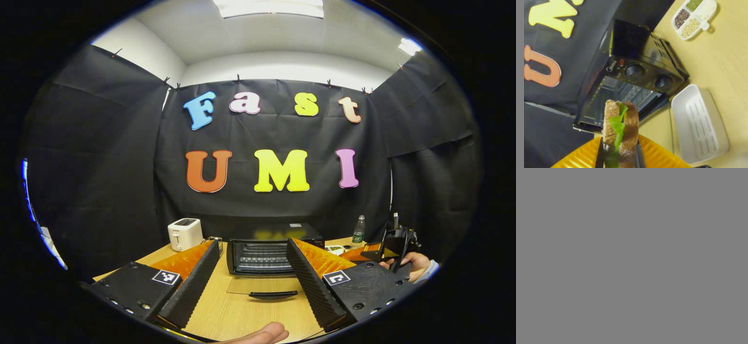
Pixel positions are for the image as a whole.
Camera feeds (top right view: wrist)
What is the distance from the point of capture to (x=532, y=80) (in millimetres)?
875

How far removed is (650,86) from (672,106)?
0.224ft

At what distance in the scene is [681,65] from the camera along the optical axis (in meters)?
0.367

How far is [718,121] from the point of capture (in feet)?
0.673

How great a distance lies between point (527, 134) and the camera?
32.65 inches

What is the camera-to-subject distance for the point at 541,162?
36.76 inches

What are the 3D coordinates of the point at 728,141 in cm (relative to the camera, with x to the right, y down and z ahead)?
(15.5, 10.7, 18.5)

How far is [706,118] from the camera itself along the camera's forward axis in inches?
9.21

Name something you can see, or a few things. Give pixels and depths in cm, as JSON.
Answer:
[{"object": "empty white tray", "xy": [699, 123], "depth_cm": 24.4}, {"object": "oven", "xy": [634, 80], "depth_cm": 28.2}]

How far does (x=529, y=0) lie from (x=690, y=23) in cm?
76.7

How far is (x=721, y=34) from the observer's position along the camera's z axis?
0.262m

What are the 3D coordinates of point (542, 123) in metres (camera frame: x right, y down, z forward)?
(-0.687, 0.347, 0.893)

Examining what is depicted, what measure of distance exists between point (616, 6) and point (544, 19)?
392 millimetres

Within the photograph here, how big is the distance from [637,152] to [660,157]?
0.74 inches

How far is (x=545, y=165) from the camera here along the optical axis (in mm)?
953

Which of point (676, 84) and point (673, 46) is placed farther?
point (673, 46)

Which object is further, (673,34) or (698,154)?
(673,34)
